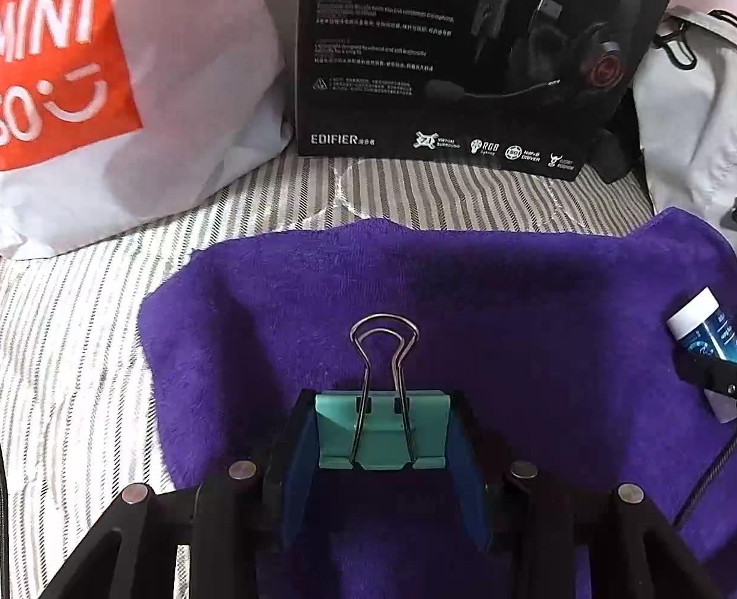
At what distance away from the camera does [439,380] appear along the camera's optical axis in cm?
14.8

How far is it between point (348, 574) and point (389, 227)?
136 millimetres

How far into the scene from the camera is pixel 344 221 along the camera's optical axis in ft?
0.66

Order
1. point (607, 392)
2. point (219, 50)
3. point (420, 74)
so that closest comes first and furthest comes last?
1. point (219, 50)
2. point (607, 392)
3. point (420, 74)

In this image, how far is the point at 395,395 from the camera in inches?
4.31

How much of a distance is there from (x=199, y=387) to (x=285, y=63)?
0.18 meters

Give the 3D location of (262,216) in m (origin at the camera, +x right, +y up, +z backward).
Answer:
(-0.059, 0.046, -0.196)

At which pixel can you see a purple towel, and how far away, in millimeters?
[508, 309], 166 millimeters

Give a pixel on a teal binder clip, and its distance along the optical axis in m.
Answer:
[382,432], 0.107 m

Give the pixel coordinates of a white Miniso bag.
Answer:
(87,69)

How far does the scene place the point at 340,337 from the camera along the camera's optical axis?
150 millimetres

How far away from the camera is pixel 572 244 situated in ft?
0.52

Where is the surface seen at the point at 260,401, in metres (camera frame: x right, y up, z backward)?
(-0.040, -0.037, -0.127)

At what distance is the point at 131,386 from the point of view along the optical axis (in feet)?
0.46

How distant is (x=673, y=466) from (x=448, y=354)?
143mm

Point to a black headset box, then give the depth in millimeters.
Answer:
(478, 27), 149 millimeters

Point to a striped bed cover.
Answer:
(57, 345)

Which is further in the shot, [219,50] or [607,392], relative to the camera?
[607,392]

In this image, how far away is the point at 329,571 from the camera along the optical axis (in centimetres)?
10.5

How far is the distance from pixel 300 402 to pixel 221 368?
3.3 centimetres

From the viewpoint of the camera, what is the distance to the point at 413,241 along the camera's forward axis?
0.15 m

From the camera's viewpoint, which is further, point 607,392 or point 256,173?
point 256,173

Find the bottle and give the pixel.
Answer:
[706,330]
